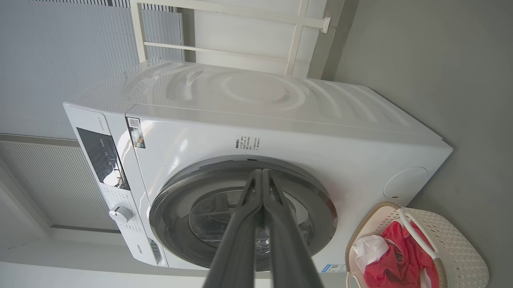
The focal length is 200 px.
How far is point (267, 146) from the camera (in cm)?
40.0
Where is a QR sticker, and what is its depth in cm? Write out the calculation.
Location: (135, 132)
Endpoints: (132, 117), (139, 147)
Span in the image = √((139 - 132)² + (147 - 117)²) = 31 px
Physical span ≈ 6.2 cm
Distance = focal length × physical span / span in the image = 200 × 6.2 / 31 = 40.0 cm
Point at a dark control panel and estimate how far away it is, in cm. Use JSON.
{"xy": [102, 158], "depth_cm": 41.5}
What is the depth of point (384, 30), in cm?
68.4
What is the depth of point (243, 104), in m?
0.474
